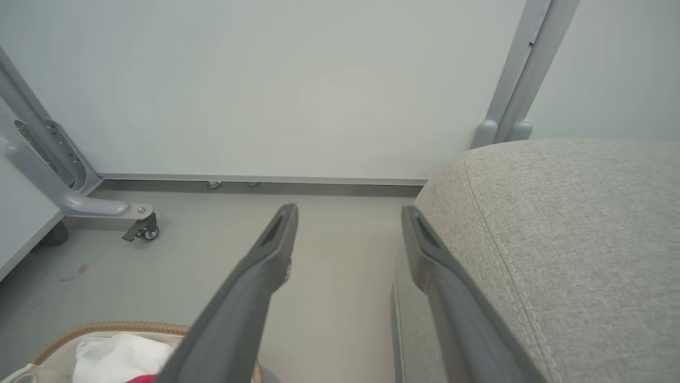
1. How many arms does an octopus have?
An octopus has eight arms.
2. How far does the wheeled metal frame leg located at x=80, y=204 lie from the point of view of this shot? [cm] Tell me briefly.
55.5 cm.
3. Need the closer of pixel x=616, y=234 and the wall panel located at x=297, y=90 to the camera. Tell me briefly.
Pixel x=616, y=234 is the nearer one.
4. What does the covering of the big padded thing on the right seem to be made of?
It seems to be made of woven fabric.
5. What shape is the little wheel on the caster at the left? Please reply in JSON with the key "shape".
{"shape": "round"}
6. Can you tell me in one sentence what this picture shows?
Two gray gripper fingers reach over a gray floor, with a padded fabric piece on the right, a basket holding white and red items at the lower left, and white panels in metal frames behind.
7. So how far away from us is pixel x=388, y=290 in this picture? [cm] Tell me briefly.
Maybe 50.9 cm.
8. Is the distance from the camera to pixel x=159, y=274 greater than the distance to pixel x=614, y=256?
yep
